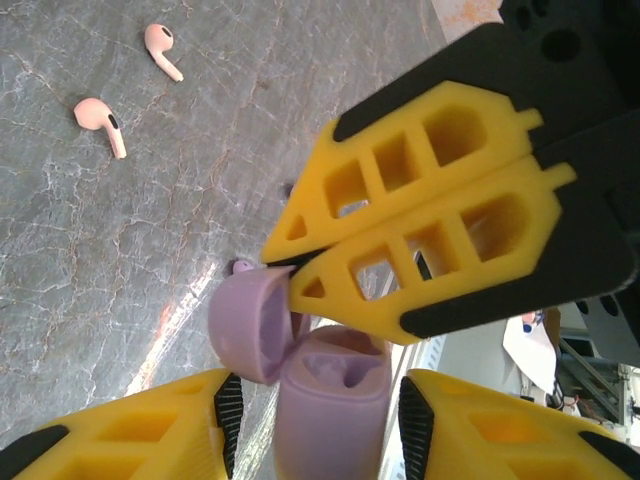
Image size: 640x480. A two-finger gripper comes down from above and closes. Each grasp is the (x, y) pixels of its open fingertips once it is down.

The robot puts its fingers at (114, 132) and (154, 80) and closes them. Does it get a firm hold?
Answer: No

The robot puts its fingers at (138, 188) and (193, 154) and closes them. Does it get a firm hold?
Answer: No

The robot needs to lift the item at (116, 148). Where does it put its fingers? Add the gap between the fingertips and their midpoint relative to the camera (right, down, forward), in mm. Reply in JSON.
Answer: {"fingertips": [[72, 153], [125, 102]], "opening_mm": 42, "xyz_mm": [-114, -60, 207]}

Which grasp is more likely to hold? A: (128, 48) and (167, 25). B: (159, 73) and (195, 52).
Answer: A

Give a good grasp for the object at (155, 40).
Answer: [[146, 90], [169, 12]]

